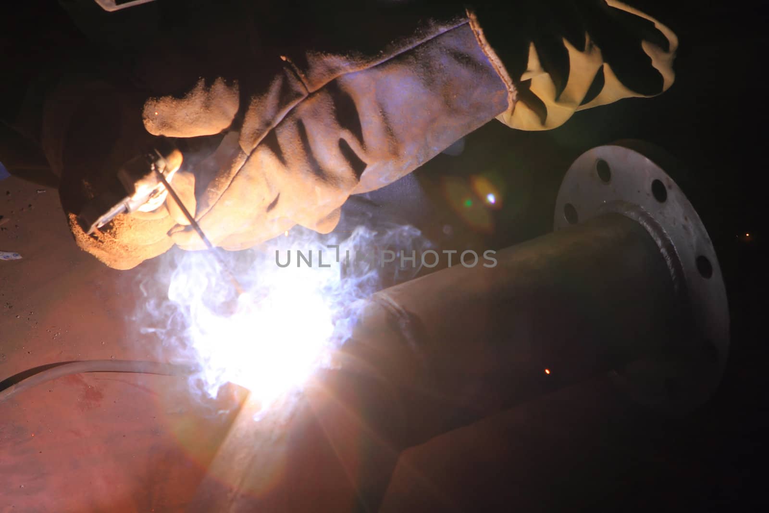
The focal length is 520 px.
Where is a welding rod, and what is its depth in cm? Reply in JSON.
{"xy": [200, 232], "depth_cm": 36.4}
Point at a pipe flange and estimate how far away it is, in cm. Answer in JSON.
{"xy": [681, 257], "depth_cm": 40.3}
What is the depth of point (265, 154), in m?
0.358
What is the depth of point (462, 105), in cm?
37.6
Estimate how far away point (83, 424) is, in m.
0.591
